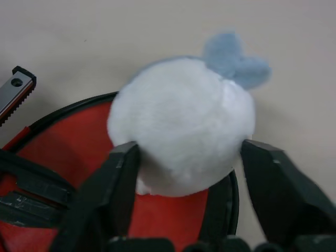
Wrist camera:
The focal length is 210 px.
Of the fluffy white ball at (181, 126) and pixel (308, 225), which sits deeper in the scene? fluffy white ball at (181, 126)
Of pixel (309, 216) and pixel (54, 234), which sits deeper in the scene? pixel (54, 234)
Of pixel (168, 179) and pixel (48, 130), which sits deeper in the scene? pixel (48, 130)
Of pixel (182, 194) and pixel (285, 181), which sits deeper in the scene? pixel (182, 194)
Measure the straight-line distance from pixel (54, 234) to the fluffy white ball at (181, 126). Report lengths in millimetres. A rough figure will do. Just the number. 101
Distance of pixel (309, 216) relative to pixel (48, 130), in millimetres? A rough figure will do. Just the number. 168
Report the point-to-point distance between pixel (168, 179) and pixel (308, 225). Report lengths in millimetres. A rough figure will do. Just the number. 56
